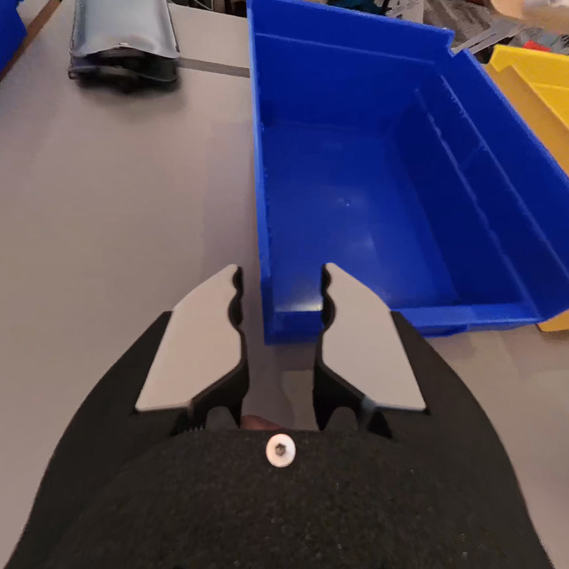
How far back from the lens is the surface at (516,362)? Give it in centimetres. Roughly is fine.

It's 21 cm away.

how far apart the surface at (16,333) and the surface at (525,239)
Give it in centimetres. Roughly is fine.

Just about 37 cm.

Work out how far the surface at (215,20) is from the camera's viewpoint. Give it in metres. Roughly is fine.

0.39 m or so.

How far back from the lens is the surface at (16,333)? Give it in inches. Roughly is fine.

6 in or so.

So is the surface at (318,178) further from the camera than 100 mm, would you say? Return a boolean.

True

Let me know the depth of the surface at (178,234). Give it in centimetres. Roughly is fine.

About 21 cm.

